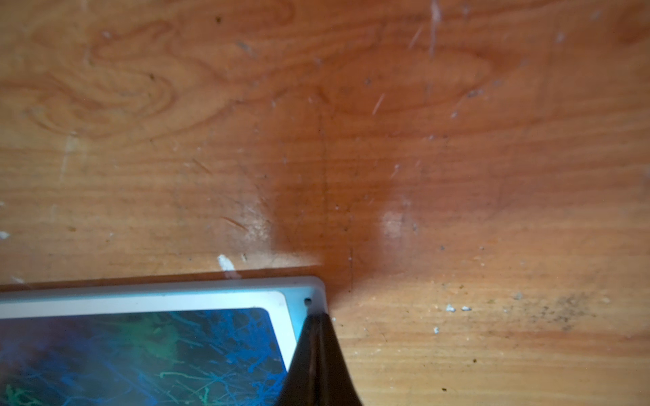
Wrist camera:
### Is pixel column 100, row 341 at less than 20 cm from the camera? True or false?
True.

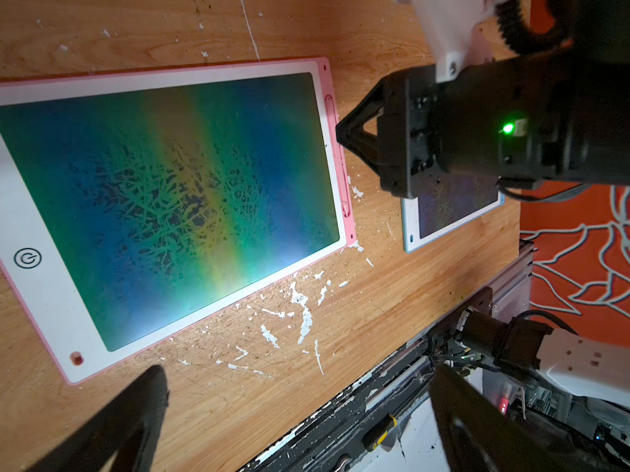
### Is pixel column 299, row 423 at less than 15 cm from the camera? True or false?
False.

